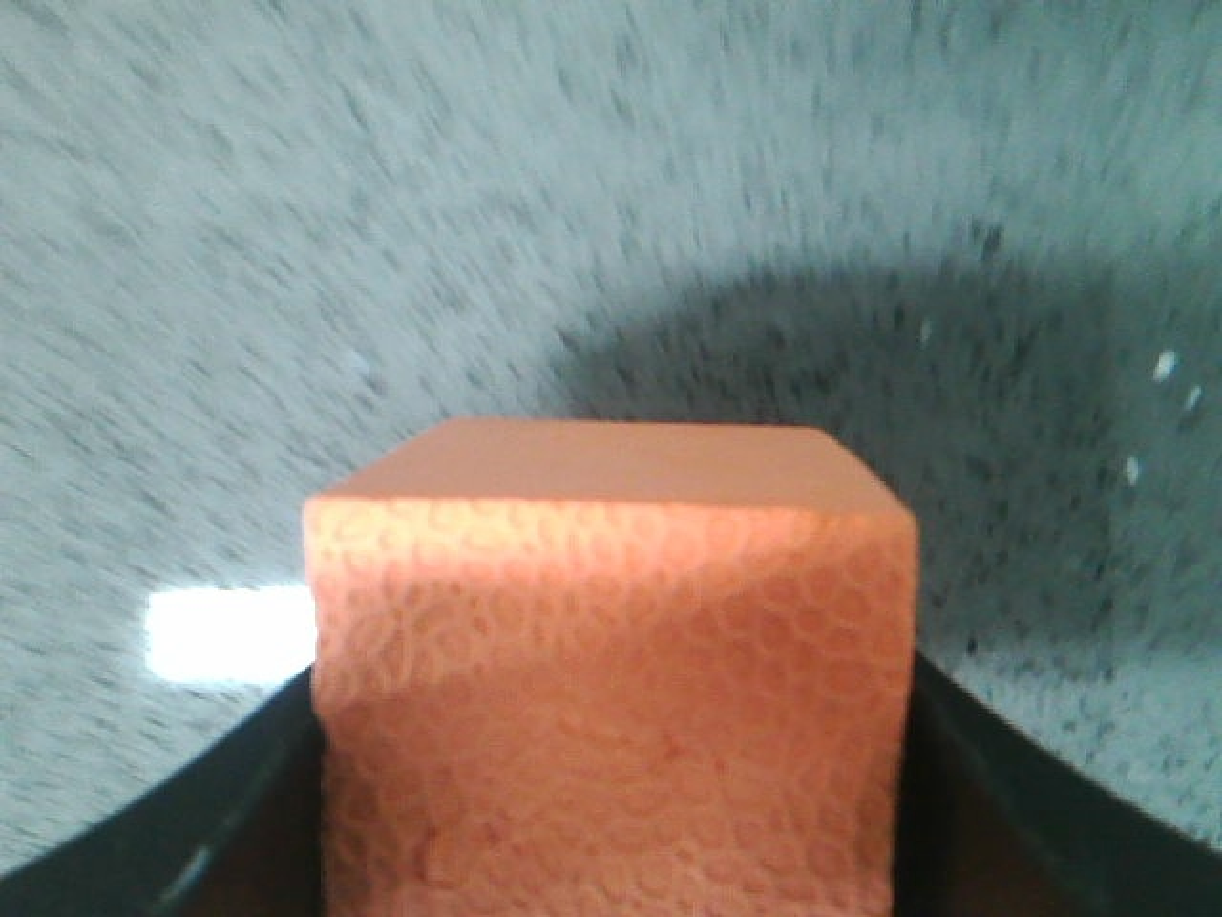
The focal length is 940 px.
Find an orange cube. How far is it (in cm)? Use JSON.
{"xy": [606, 669], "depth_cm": 9.0}
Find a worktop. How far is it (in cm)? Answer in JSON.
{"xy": [575, 232], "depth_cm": 17.6}
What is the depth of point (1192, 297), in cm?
16.5
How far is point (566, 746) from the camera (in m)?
0.091
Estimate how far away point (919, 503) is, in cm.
17.3
